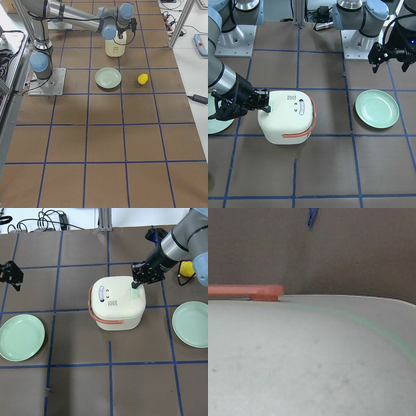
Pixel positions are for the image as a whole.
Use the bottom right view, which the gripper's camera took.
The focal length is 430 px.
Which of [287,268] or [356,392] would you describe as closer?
[356,392]

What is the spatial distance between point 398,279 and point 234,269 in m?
0.144

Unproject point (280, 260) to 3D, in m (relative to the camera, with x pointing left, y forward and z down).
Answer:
(0.027, 0.365, -0.043)

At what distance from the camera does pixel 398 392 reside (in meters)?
0.154

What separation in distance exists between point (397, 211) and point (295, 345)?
19.4cm

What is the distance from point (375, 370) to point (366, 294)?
7.37 inches

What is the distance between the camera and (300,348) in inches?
6.34

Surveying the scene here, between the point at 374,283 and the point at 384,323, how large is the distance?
148 millimetres

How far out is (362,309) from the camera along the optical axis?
0.662 ft

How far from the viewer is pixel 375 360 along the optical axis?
0.513 ft

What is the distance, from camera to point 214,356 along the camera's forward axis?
17.3cm

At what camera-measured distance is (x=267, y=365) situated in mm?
163

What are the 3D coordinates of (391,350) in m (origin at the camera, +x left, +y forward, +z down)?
(-0.029, 0.162, 0.014)

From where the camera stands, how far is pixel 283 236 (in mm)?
363

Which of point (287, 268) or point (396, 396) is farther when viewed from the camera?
point (287, 268)

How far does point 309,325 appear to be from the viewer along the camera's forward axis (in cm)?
16.7

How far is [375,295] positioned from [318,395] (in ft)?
0.622

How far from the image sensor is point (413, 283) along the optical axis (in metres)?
0.323

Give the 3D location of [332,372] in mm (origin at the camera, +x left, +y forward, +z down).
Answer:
(-7, 155, 22)

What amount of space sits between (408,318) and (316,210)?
0.140m
